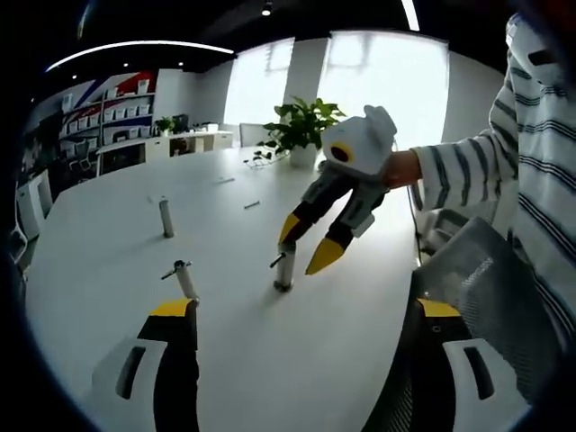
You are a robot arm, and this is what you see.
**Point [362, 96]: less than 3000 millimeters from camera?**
yes

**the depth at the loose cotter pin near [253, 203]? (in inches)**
17.8 inches, roughly.

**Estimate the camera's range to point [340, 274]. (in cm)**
28.2 centimeters from the camera.

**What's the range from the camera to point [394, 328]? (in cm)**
Around 19.8 centimeters.

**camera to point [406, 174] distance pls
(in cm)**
Roughly 22.3 centimeters from the viewpoint.

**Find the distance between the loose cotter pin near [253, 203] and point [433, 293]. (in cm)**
Best guess: 42.4 centimeters.

